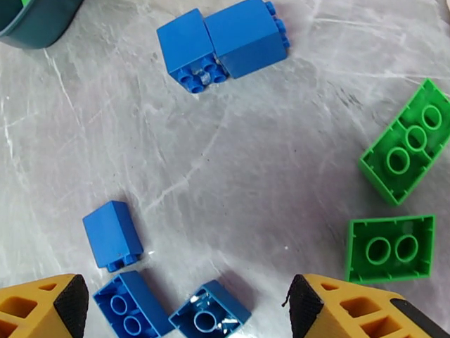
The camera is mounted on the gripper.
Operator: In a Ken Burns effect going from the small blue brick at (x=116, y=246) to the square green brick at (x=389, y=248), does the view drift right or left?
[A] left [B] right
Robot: B
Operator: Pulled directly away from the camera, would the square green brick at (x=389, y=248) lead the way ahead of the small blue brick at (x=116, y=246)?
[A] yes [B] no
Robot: B
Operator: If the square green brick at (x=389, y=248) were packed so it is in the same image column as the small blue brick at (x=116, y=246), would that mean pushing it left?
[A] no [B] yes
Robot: B
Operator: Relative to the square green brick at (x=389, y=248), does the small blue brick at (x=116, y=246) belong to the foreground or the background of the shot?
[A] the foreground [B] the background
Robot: B
